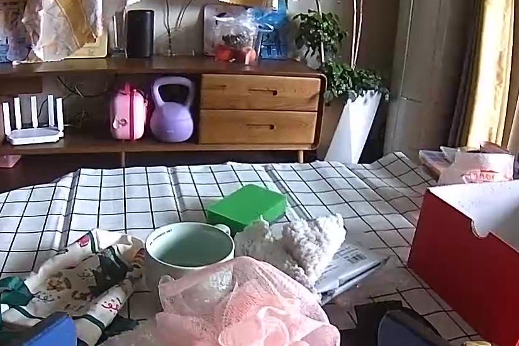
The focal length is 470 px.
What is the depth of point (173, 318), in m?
0.34
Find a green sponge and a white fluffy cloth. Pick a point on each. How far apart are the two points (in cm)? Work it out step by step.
Green sponge: at (251, 202), depth ≈ 61.8 cm
White fluffy cloth: at (301, 248), depth ≈ 44.0 cm
Offset across the image ≈ 5.7 cm
Depth offset = 61.8 - 44.0 = 17.8 cm
Straight-line distance = sqrt(offset across the image^2 + depth offset^2) = sqrt(5.7^2 + 17.8^2) = 18.7 cm
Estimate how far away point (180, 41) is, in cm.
197.7
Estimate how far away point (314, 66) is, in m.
1.94
